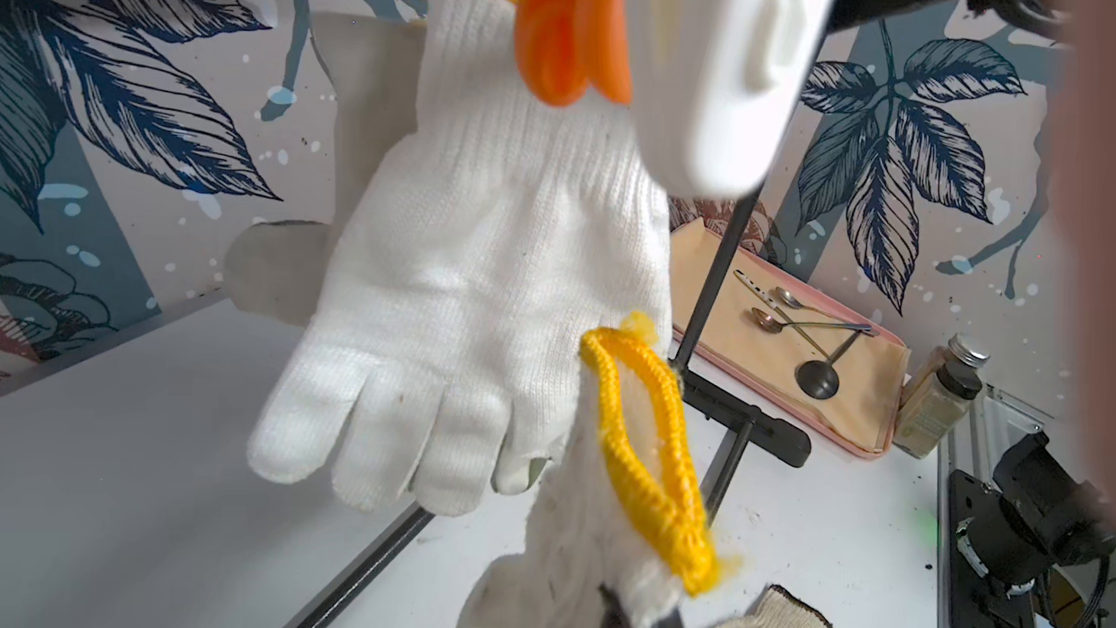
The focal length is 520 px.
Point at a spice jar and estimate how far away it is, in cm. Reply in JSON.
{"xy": [950, 388], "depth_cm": 55.4}
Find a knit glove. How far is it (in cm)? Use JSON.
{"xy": [505, 243], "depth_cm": 17.2}
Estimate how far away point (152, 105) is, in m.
0.442
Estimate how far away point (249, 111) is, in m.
0.512
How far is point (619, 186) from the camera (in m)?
0.168
